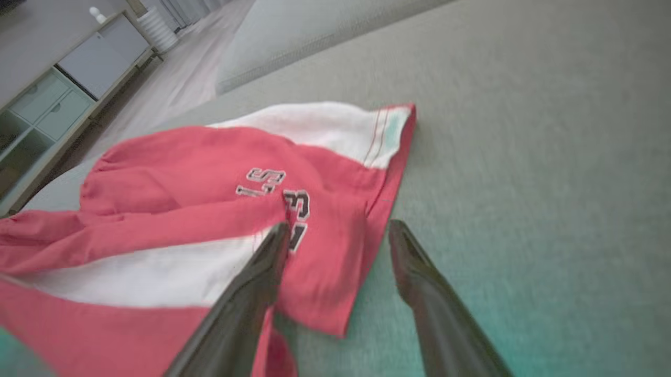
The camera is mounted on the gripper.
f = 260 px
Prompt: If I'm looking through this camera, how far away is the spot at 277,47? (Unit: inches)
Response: 18.5 inches.

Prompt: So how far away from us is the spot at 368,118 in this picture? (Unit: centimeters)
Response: The depth is 16.2 centimeters.

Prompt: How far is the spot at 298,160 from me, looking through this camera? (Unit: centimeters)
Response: 16.9 centimeters from the camera.

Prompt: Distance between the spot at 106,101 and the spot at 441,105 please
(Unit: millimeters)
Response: Roughly 3134 millimeters in a straight line.

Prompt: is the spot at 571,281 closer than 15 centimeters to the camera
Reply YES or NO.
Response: YES

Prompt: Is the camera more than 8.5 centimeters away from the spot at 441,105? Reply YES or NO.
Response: YES

